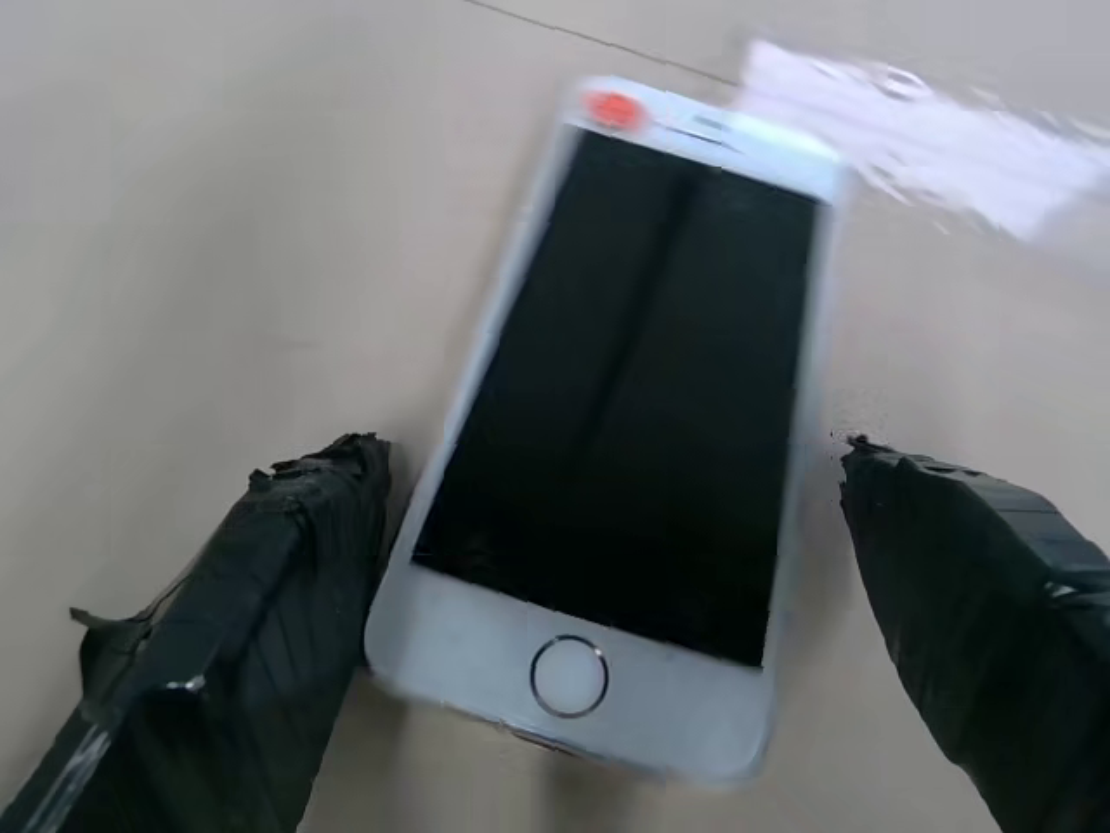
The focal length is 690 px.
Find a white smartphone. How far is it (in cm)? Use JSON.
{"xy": [583, 585], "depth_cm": 9.0}
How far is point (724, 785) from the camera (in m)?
0.09
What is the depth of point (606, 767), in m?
0.09
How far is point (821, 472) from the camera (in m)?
0.11
